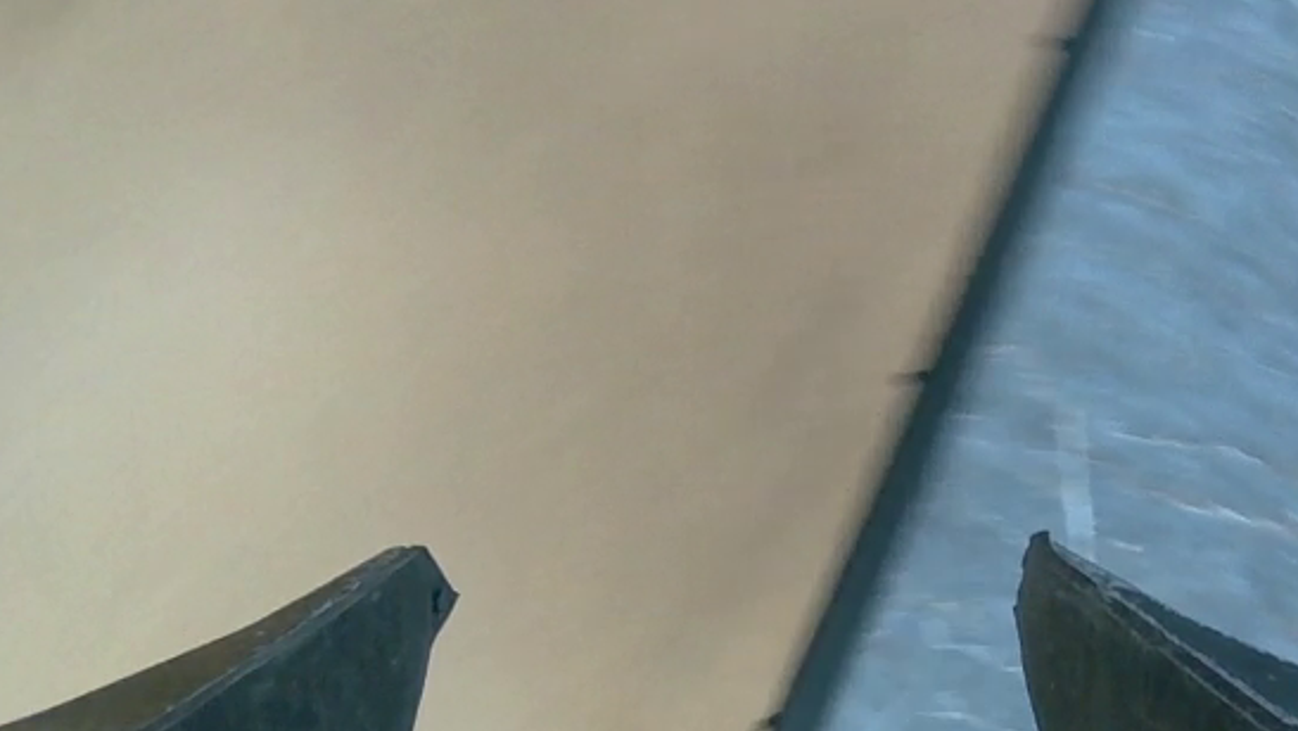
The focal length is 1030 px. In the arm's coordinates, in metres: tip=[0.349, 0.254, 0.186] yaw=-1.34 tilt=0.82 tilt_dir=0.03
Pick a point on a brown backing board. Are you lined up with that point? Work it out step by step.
Brown backing board: at (392, 210)
Going straight down, the gripper lands at: (612, 457)
Gap right in the picture ≈ -0.064 m
Gap up in the picture ≈ 0.075 m
Picture right, in the arm's axes = (cos(yaw), sin(yaw)) = (cos(-1.34), sin(-1.34)) = (0.229, -0.973)
Picture up, in the arm's axes = (-sin(yaw), cos(yaw)) = (0.973, 0.229)
Move = gap right × picture right + gap up × picture up = -0.064 × (0.229, -0.973) + 0.075 × (0.973, 0.229) = (0.058, 0.079) m
New position = tip + move = (0.349, 0.254) + (0.058, 0.079) = (0.407, 0.333) m
Length of the move = √(0.058² + 0.079²) = 0.098 m
Lined up (within 0.02 m)? 0.098 ≥ 0.02, so no
